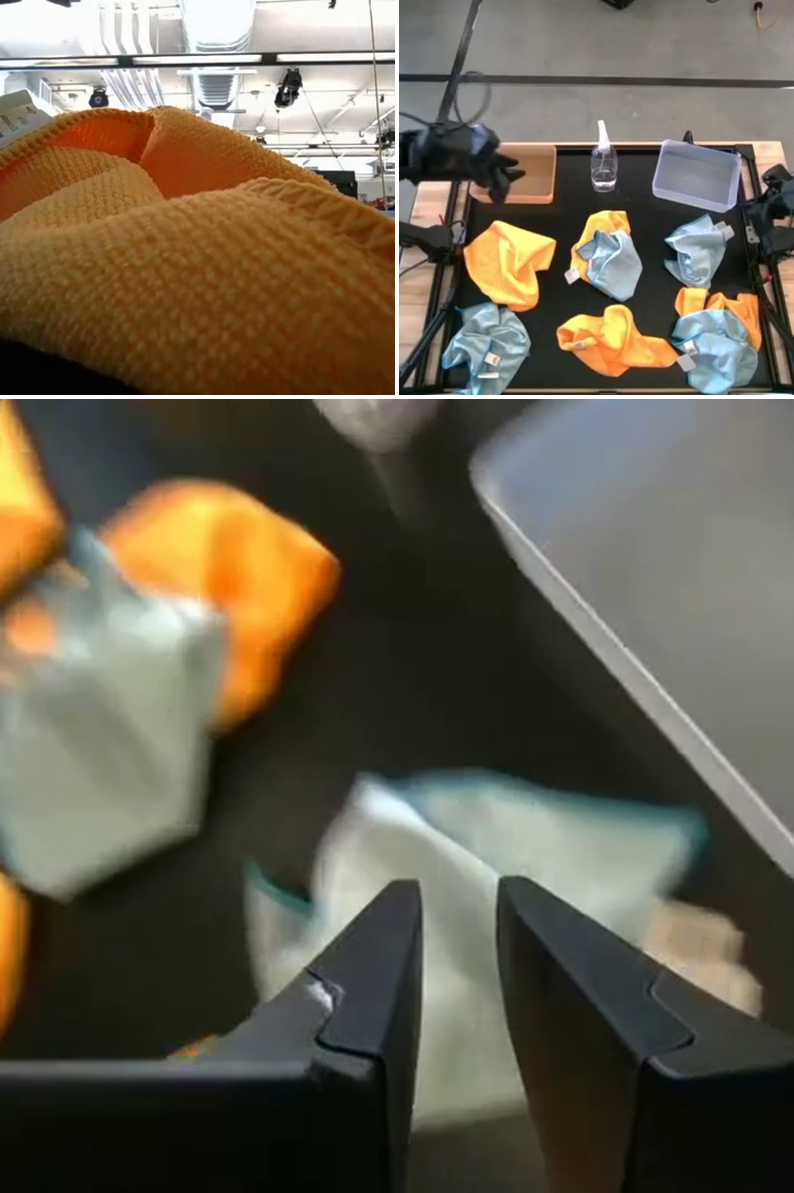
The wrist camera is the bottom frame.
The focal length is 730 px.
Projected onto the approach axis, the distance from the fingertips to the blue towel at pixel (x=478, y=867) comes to 7.8 in.
